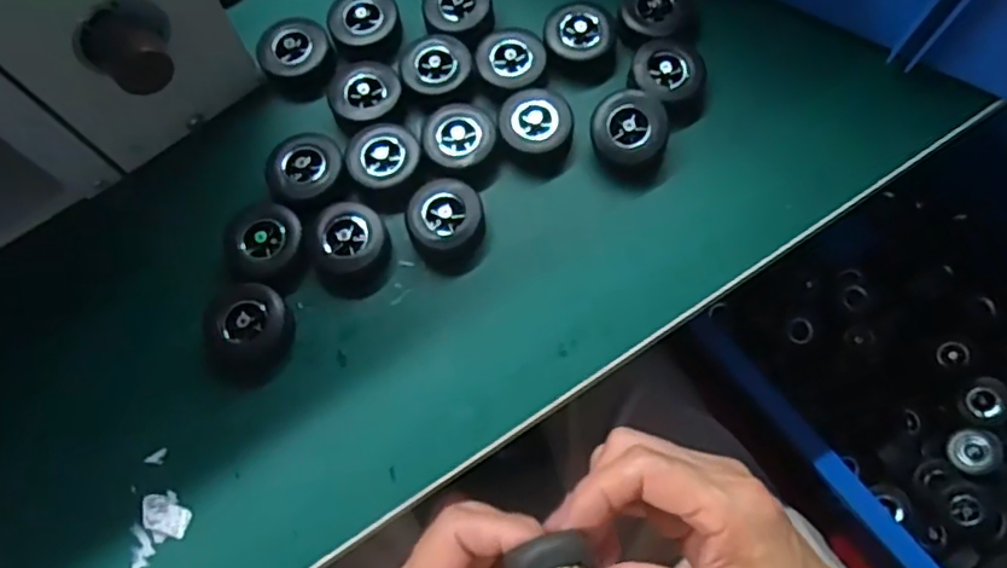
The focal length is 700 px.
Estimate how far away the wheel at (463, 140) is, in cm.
34.9
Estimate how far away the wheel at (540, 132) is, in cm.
35.0
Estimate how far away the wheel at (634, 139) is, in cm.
34.4
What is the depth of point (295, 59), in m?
0.361
